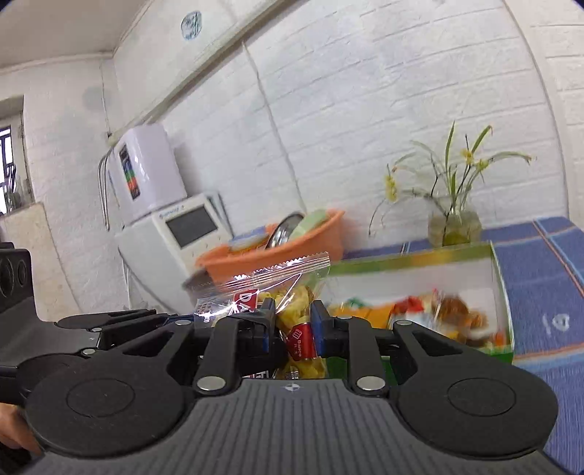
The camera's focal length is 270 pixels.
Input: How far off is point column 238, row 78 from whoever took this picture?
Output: 25.8 inches
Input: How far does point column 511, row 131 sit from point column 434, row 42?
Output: 9.3 inches
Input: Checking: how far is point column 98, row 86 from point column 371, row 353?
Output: 58.8 inches
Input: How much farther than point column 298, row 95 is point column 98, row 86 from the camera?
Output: 12.0 inches
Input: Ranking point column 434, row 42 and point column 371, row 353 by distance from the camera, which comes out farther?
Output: point column 434, row 42
